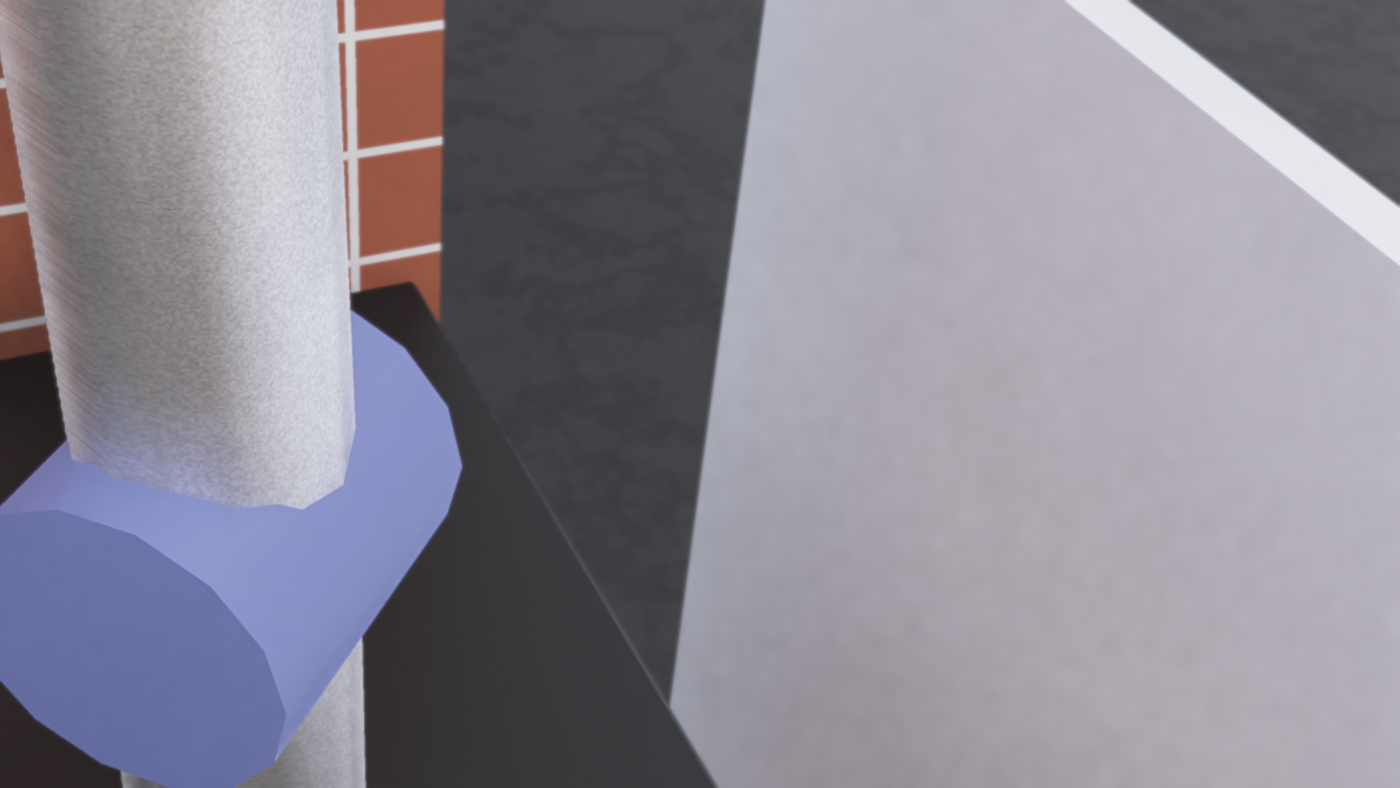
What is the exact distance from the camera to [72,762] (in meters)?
0.52

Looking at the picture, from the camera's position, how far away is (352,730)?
0.38 metres

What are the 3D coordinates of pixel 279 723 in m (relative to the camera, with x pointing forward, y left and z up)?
(0.323, 0.074, -0.058)

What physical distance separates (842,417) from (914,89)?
157 millimetres

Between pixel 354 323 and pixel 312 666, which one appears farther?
pixel 354 323

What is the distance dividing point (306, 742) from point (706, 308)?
6.360ft

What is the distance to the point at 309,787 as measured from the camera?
1.229 ft

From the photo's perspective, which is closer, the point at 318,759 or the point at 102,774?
the point at 318,759

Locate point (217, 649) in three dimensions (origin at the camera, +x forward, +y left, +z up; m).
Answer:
(0.316, 0.084, -0.044)

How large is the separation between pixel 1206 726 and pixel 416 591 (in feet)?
0.84

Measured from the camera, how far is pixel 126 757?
1.132ft

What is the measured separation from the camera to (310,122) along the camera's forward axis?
0.940 feet

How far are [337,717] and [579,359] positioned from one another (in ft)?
5.97

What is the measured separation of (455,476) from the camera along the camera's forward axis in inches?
14.70

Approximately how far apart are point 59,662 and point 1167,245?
34.6 centimetres

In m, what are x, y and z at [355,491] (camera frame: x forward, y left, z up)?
(0.340, 0.064, -0.018)

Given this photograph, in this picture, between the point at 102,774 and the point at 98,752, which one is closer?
the point at 98,752

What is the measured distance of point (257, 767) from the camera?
333 mm

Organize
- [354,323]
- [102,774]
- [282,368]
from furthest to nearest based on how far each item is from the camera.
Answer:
[102,774]
[354,323]
[282,368]

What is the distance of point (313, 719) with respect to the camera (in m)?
0.36

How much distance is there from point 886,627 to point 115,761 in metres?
0.45

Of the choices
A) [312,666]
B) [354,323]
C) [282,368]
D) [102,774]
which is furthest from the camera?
[102,774]

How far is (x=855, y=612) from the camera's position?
78.1cm
